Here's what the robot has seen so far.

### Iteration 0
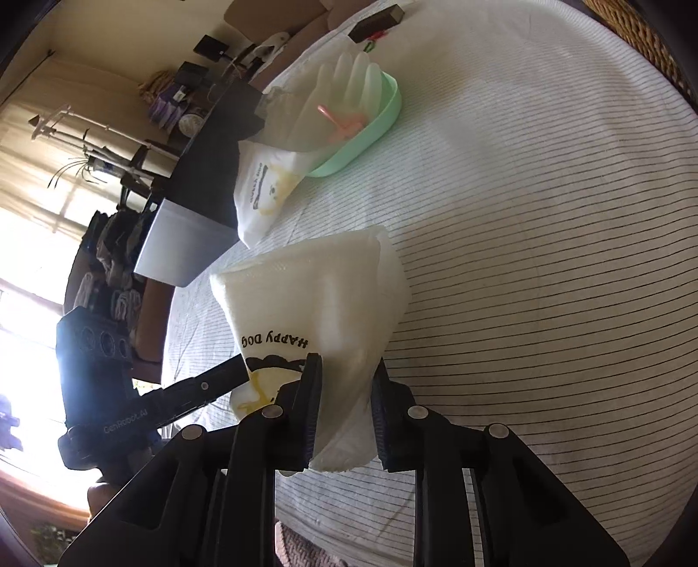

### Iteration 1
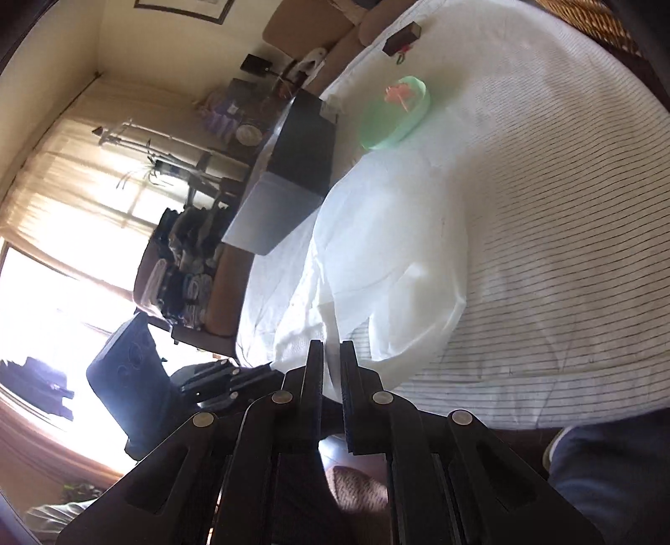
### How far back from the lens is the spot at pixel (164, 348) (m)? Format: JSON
{"estimate_m": 1.348}

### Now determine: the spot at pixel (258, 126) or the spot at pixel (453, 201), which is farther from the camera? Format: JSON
{"estimate": "spot at pixel (258, 126)"}

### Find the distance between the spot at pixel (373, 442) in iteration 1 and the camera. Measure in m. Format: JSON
{"estimate_m": 0.065}

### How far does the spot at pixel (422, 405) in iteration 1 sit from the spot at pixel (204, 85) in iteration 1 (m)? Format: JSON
{"estimate_m": 2.626}

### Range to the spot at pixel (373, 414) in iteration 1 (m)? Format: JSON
{"estimate_m": 0.074}

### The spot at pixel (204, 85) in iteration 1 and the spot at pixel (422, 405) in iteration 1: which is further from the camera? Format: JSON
{"estimate": "spot at pixel (204, 85) in iteration 1"}

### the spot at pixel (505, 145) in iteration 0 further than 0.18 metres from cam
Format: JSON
{"estimate": false}

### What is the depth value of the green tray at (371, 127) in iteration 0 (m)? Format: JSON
{"estimate_m": 0.178}

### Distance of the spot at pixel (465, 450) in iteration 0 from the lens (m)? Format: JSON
{"estimate_m": 0.063}

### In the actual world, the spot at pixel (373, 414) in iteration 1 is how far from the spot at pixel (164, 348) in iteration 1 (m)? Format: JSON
{"estimate_m": 1.705}

